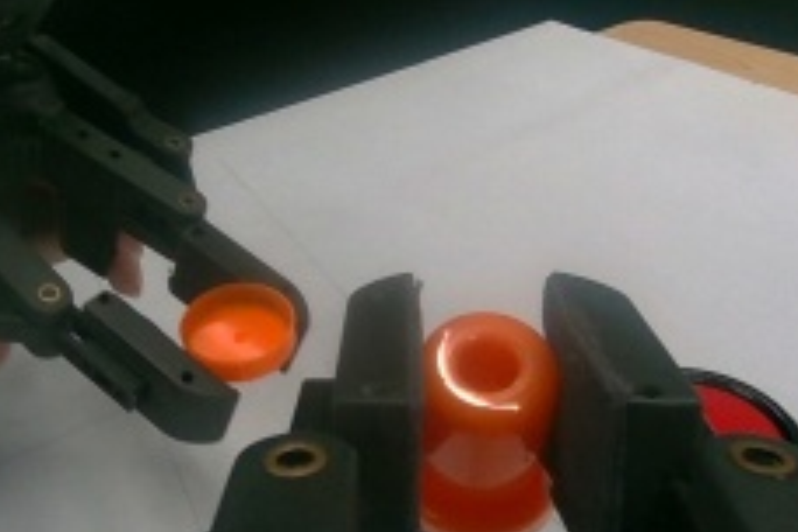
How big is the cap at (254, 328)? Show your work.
True span ~ 2.6 cm
Opposite edges: (184, 343), (297, 320)
Span in pixels = sqrt((297 - 184)**2 + (343 - 320)**2) = 115 px
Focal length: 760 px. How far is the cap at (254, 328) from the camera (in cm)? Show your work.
Distance = focal length * true span / span in pixels = 760 * 2.6 / 115 = 17.2 cm
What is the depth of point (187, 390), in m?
0.163
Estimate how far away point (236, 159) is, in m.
0.468
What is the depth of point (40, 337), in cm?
17.0
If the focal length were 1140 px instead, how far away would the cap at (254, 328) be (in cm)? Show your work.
Distance = focal length * true span / span in pixels = 1140 * 2.6 / 115 = 25.8 cm
